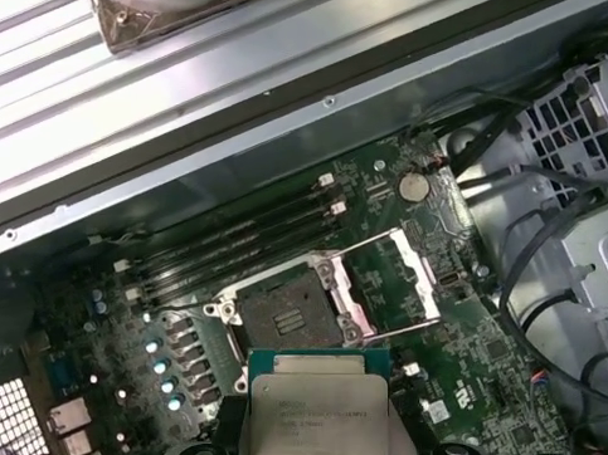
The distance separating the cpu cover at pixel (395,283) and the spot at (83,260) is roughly 21 centimetres.
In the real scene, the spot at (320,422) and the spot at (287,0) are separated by 33 centimetres, point to point.
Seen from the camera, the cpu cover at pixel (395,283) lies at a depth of 34 centimetres.
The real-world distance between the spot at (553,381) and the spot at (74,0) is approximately 45 centimetres.
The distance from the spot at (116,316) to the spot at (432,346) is 22 centimetres.
